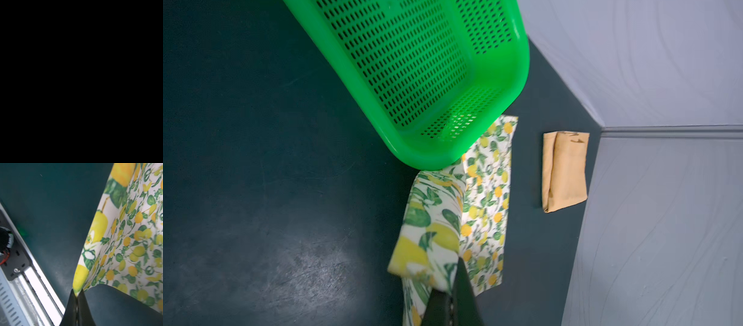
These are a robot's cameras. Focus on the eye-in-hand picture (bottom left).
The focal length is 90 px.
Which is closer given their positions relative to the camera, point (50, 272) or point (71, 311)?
point (71, 311)

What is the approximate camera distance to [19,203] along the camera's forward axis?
0.256m

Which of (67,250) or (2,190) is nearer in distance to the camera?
(67,250)

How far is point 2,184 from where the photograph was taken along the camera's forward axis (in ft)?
0.876

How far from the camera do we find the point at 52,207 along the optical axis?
9.95 inches

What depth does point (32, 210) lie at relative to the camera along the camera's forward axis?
25.3 centimetres

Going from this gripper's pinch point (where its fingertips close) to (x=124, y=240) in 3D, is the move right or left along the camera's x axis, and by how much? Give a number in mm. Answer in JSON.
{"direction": "right", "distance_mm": 109}

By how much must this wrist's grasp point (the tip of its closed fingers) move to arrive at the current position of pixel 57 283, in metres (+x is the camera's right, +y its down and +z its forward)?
(-0.053, 0.042, 0.131)

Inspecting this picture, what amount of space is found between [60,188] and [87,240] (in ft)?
0.817

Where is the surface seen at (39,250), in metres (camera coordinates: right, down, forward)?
(-0.113, 0.015, 0.236)

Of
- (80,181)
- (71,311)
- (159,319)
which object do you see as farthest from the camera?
(80,181)

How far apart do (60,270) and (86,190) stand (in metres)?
0.218

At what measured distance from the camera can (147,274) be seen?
21.8 cm

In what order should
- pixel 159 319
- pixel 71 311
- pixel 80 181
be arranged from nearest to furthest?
pixel 71 311, pixel 159 319, pixel 80 181

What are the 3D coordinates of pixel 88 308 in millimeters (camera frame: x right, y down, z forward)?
(5, 44, 69)

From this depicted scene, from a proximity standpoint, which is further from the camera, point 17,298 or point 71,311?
point 17,298

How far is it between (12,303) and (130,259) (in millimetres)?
304

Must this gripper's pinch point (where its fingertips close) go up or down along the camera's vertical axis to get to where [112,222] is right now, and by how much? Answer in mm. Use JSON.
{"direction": "up", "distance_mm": 64}

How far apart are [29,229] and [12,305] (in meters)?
0.186

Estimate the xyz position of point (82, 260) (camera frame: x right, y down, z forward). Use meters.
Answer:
(0.000, 0.012, 0.076)

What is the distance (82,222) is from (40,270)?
0.523 ft

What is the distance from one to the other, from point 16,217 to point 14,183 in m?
0.106

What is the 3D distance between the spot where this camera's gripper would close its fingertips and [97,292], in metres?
0.146

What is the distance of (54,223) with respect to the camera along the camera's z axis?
0.808 ft

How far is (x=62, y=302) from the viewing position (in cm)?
7.3

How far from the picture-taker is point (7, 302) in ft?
0.718

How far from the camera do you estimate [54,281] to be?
227mm
